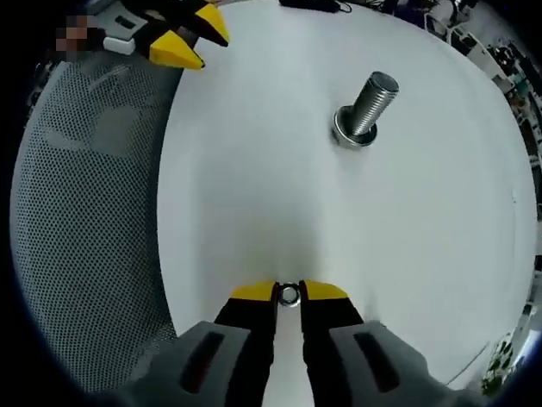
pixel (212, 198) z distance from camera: 14.0 centimeters
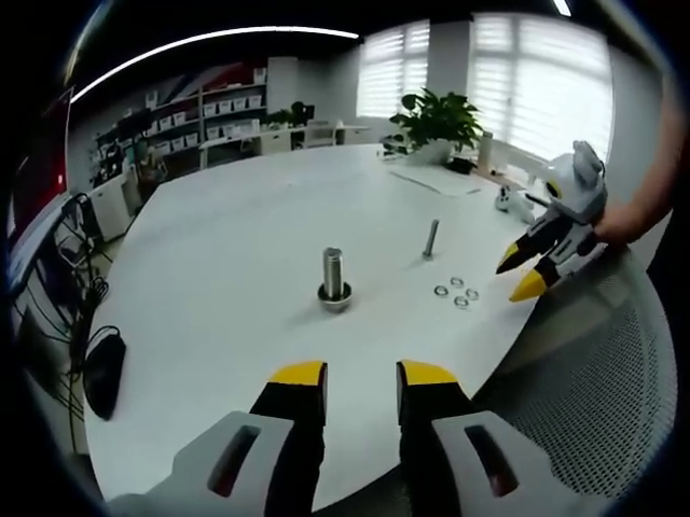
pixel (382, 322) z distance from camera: 23.4 centimeters
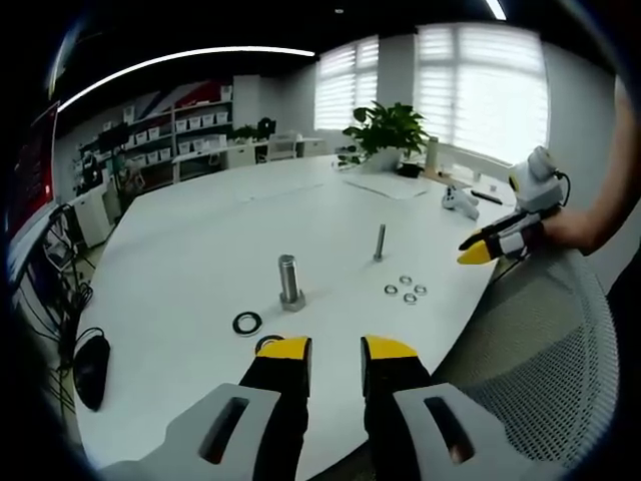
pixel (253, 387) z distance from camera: 6.2 centimeters
